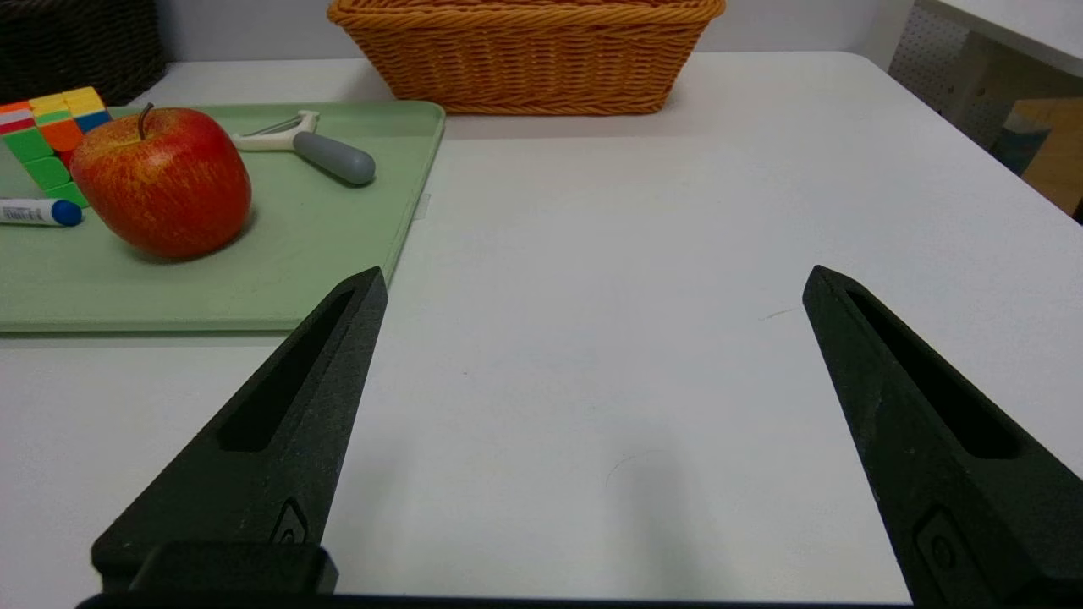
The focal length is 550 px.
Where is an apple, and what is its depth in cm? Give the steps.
Pixel: (160, 181)
Edges: (104, 220), (232, 143)
Span in the image = √((232 - 104)² + (220 - 143)²) = 149 px
True span ≈ 7.3 cm
Depth = focal length × true span / span in the image = 550 × 7.3 / 149 = 26.9 cm
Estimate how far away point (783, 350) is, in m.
0.252
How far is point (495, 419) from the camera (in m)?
0.227
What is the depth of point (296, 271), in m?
0.301
